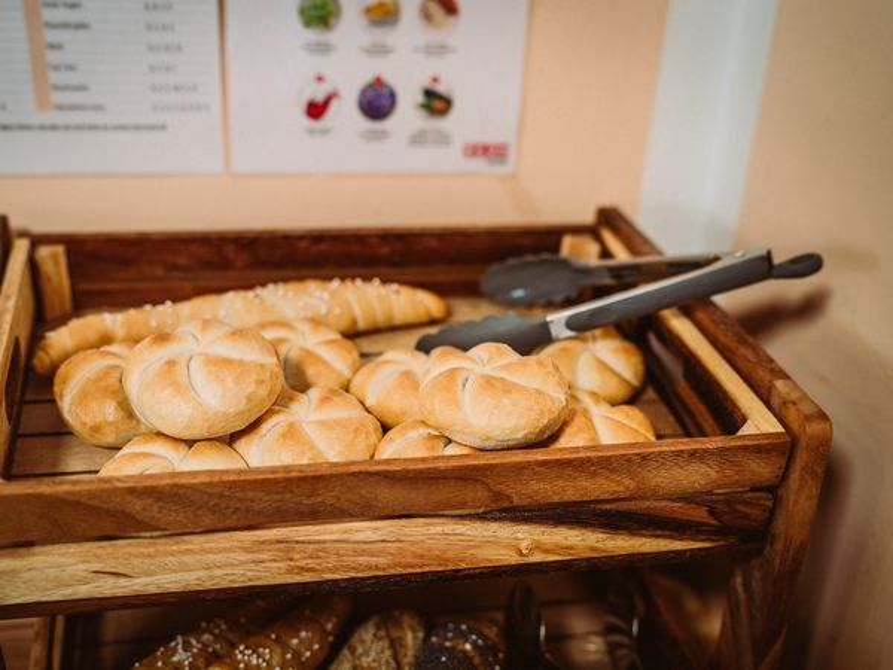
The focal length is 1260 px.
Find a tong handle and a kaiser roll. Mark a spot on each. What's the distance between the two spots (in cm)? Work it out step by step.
Tong handle: at (663, 294), depth ≈ 86.7 cm
Kaiser roll: at (203, 380), depth ≈ 78.0 cm
Offset across the image ≈ 30.6 cm
Depth offset = 86.7 - 78.0 = 8.7 cm
Distance = sqrt(offset across the image^2 + depth offset^2) = sqrt(30.6^2 + 8.7^2) = 31.8 cm
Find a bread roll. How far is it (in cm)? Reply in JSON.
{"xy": [252, 310], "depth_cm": 95.1}
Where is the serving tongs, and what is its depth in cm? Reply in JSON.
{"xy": [624, 302], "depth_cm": 86.7}
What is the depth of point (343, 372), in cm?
88.6
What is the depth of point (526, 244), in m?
1.05
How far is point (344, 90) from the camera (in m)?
1.01
